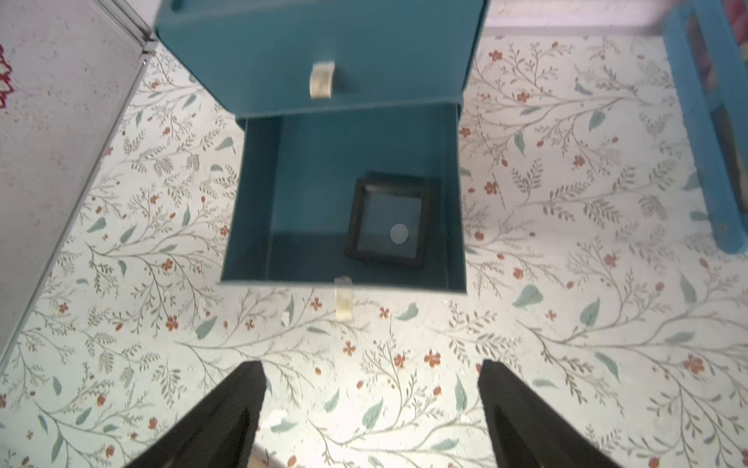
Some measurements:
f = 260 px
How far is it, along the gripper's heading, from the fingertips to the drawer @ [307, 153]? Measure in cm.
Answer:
Close to 22.3 centimetres.
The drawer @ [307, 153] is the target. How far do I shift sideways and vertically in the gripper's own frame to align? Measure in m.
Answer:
You'd move 0.070 metres left and 0.030 metres up.
